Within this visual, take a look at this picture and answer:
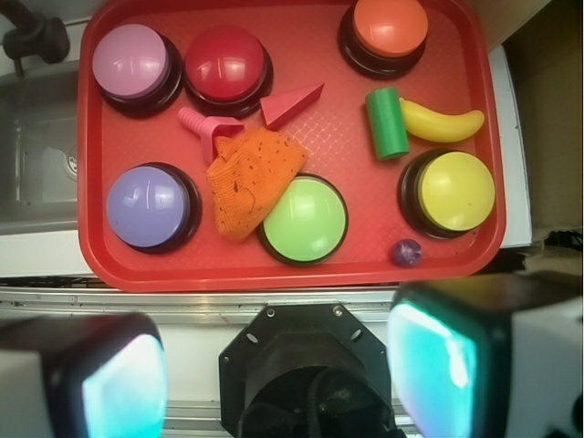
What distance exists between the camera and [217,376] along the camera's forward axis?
0.277 meters

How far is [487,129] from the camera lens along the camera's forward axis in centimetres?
28.0

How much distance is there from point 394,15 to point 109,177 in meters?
0.306

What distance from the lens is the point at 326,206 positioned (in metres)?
0.253

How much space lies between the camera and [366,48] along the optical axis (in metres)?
0.268

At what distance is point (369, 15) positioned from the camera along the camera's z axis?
0.856 ft

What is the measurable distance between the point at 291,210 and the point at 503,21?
278mm

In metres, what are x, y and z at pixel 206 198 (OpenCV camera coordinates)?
(-0.067, -0.024, 0.285)

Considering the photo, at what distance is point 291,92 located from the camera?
0.262 m

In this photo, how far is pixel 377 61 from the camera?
27.3 cm

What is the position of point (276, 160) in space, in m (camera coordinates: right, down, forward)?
(-0.001, -0.052, 0.249)

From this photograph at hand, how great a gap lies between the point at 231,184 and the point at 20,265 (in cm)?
24.4

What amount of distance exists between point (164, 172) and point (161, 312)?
0.419 feet

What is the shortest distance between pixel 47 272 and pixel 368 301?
31.0 centimetres

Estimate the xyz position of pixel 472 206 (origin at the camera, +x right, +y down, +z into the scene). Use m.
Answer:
(0.170, -0.015, 0.255)

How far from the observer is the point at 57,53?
282 mm

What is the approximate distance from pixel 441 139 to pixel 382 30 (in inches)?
4.42

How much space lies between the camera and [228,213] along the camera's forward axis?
215mm
